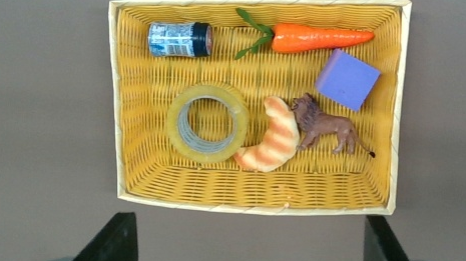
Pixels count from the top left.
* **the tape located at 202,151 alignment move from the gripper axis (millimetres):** left 94; down 80
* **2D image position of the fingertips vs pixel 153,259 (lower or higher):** higher
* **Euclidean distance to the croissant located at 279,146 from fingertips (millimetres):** 385
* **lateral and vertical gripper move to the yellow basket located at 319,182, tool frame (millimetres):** right 72; down 132
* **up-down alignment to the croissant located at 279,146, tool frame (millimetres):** down 73
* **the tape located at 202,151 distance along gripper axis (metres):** 0.377
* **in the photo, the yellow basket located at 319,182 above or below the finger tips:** above
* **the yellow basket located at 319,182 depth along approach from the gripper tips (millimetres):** 392
